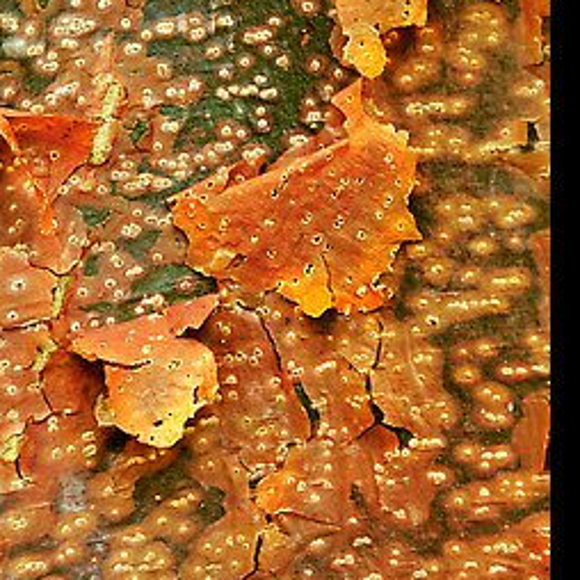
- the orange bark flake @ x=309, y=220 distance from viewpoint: 0.556 metres
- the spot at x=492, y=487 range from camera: 0.564 metres
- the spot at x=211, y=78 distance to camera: 0.558 metres
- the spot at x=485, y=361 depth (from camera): 0.561 metres
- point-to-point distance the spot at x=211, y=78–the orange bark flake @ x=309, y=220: 0.047 metres
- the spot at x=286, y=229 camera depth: 0.556 metres
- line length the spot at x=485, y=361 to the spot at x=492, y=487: 0.035 metres
